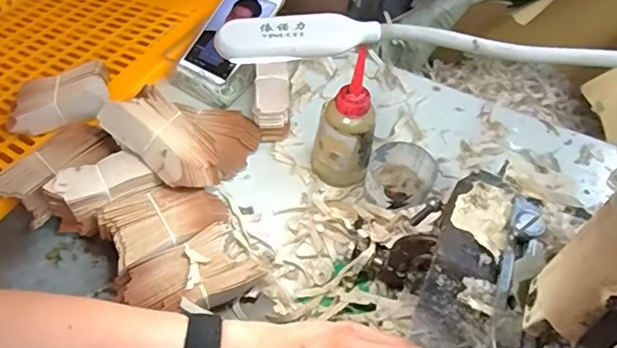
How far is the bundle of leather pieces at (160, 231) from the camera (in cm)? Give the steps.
Edges: (117, 268), (228, 210)
Real size ≈ 12.8 cm
Size in the image = √((228 − 117)² + (268 − 210)²) = 125 px
Focal length ≈ 510 px
Depth = focal length × real size / size in the image = 510 × 12.8 / 125 = 52.2 cm
